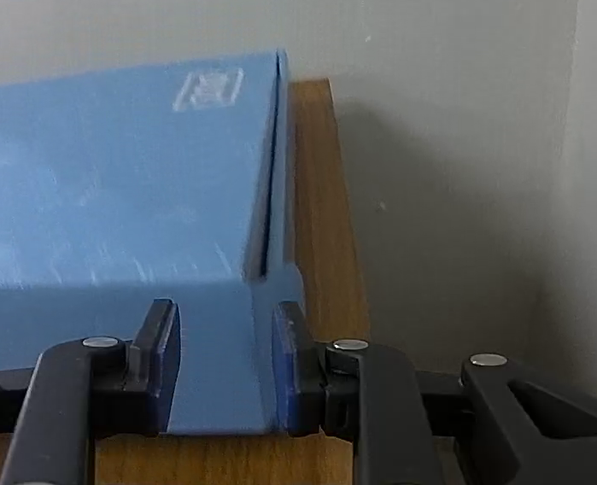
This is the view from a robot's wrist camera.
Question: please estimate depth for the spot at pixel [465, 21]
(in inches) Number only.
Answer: 17.7

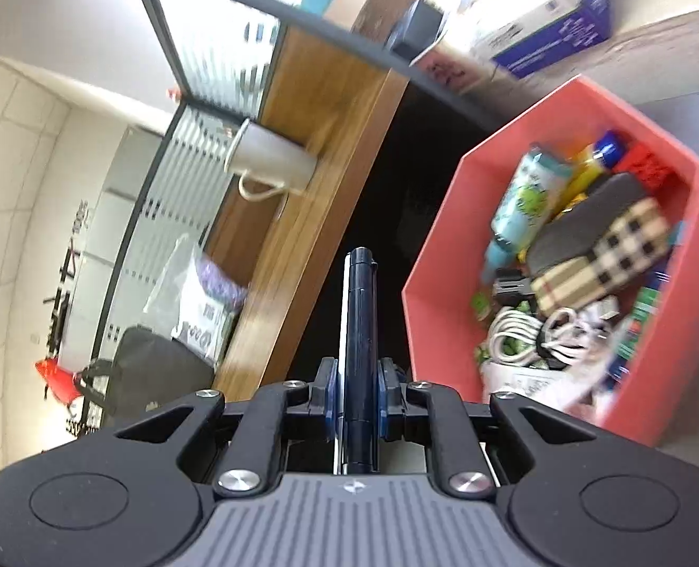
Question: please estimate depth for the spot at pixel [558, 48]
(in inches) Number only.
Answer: 10.5

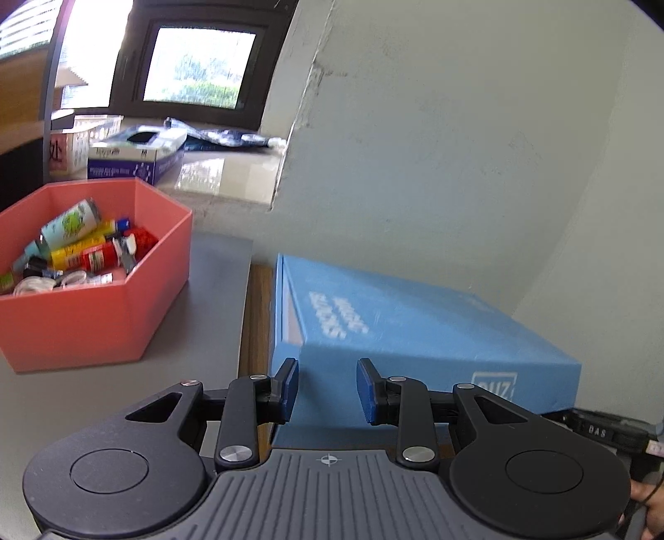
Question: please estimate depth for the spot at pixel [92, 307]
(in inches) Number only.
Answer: 6.9

